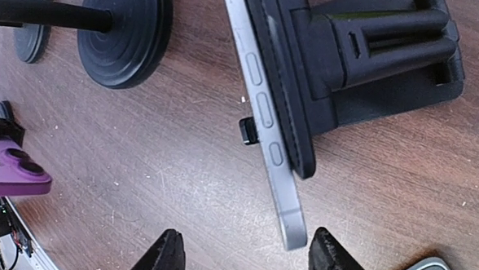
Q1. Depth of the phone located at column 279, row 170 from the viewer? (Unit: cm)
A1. 8.1

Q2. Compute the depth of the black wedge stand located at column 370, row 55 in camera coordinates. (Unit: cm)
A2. 8.6

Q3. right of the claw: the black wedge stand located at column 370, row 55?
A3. Yes.

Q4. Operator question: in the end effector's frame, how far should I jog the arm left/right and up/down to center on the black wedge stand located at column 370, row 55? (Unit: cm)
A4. 4.2 right / 6.4 up

